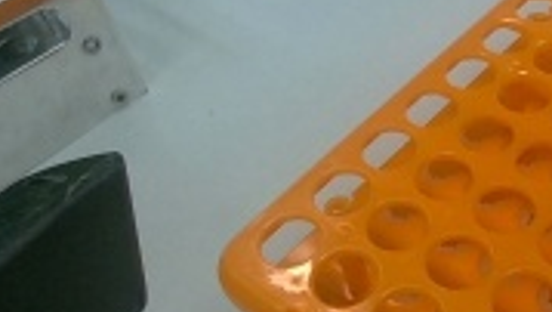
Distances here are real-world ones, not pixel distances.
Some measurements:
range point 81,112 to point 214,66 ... 6.6 centimetres
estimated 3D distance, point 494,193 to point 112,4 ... 29.7 centimetres
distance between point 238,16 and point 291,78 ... 6.8 centimetres
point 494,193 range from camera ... 19.3 centimetres
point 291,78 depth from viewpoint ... 33.5 centimetres
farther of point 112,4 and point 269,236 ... Point 112,4
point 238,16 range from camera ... 38.4 centimetres
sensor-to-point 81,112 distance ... 33.7 centimetres
